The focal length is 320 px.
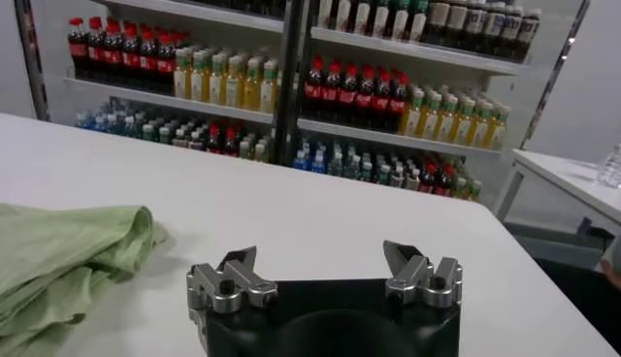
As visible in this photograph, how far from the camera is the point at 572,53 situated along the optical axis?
1.687 m

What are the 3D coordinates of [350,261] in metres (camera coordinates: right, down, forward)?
(0.049, 0.105, 0.427)

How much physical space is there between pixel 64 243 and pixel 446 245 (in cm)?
49.9

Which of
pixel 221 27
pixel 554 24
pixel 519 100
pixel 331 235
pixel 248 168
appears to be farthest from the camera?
pixel 221 27

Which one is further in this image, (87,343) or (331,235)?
(331,235)

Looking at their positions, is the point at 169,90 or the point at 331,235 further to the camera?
the point at 169,90

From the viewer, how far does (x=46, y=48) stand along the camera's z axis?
4.083 feet

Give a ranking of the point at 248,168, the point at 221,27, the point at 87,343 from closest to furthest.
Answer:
the point at 87,343 → the point at 248,168 → the point at 221,27

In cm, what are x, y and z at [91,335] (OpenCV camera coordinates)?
(-19.1, 13.1, 27.4)

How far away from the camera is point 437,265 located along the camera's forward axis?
452 mm

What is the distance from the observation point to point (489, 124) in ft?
4.348

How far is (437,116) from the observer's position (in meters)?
1.322

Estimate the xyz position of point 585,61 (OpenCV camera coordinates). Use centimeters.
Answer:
(145.1, -64.5, 170.4)

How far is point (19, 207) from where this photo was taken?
1.315 ft

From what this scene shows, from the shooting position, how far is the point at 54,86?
1.311m

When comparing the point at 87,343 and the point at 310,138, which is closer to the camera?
the point at 87,343

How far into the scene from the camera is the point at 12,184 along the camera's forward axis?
1.477 ft

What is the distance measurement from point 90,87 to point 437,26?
55.80 inches

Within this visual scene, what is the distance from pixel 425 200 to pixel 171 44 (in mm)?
1189

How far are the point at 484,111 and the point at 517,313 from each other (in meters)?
1.116

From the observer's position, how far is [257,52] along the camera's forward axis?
1500 mm

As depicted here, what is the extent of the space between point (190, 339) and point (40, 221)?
226 mm

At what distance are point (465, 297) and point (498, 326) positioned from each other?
4.7cm
